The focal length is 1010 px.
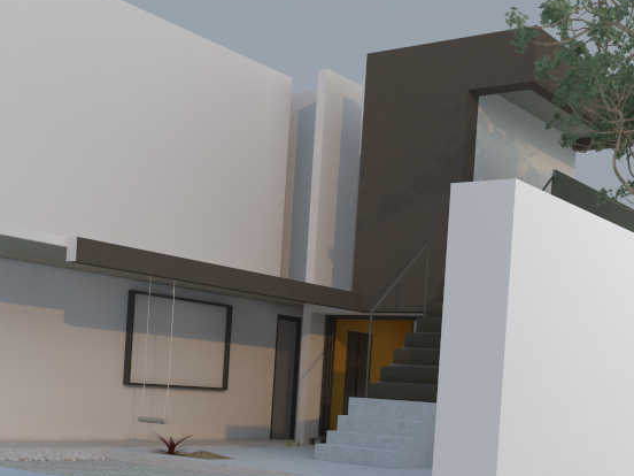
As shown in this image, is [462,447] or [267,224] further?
[267,224]

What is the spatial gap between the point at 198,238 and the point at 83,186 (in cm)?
213

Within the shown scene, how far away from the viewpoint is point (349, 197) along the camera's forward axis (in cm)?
1668

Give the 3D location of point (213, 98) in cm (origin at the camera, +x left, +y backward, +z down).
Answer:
(150, -1549, -200)

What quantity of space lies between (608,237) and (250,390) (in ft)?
29.4

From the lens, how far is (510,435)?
21.4 feet

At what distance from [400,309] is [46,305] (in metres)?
4.79

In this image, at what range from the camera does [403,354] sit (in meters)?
12.5

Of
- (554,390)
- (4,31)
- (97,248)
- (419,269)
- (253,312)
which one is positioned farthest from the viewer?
(253,312)

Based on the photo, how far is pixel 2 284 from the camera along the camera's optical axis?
12.5 metres

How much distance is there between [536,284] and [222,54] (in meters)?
9.75

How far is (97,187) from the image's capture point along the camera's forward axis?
44.9 feet

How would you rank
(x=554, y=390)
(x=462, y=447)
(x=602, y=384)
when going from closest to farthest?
1. (x=462, y=447)
2. (x=554, y=390)
3. (x=602, y=384)

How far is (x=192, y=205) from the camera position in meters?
15.0

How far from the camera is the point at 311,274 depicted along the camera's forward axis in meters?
15.9

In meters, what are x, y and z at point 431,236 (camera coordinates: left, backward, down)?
(-1.59, -14.28, -0.03)

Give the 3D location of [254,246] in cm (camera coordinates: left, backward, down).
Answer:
(97, -1605, 14)

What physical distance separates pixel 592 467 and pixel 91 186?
27.0 feet

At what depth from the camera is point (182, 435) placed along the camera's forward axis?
14.6 meters

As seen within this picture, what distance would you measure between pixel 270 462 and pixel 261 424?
5.55 meters

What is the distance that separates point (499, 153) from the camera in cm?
1498

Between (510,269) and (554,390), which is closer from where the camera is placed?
(510,269)
